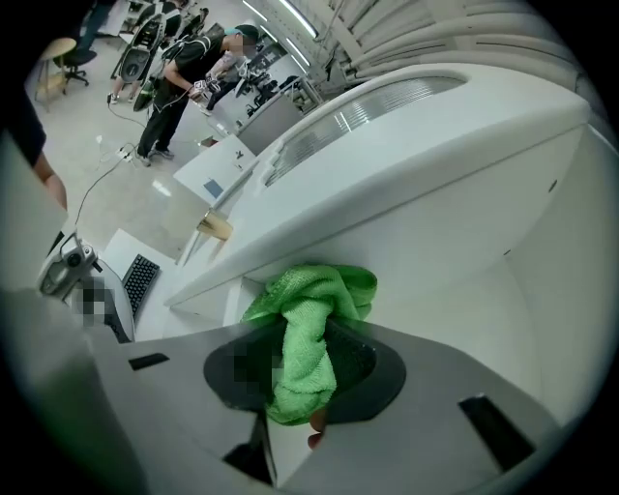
Question: What's the range from the camera to the spot at pixel [426, 255] (cm)?
Answer: 8.1 cm

Question: Compare the green cloth at [309, 309] with the spot at pixel [407, 224]: which one is closer to the camera?
Answer: the spot at pixel [407, 224]

Question: What is the depth value of the spot at pixel [279, 303] (cm)?
Answer: 9.2 cm

